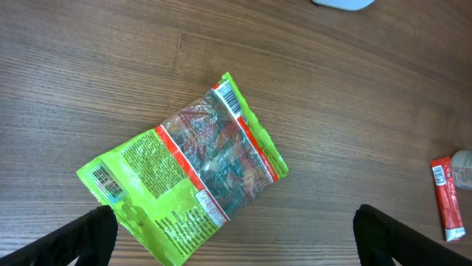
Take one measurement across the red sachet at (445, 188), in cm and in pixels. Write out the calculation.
Physical size ≈ 14.4 cm
Edges: (439, 158), (456, 239)
Apparent size = √((456 - 439)² + (239 - 158)²) = 83 px
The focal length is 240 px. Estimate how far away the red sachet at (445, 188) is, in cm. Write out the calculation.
Depth = focal length · physical size / apparent size = 240 · 14.4 / 83 = 41.6 cm
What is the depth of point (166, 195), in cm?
24.4
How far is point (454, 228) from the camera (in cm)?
40.6
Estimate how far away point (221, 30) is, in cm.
27.1
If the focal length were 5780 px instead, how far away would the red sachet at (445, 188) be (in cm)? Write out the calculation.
Depth = focal length · physical size / apparent size = 5780 · 14.4 / 83 = 1002.8 cm
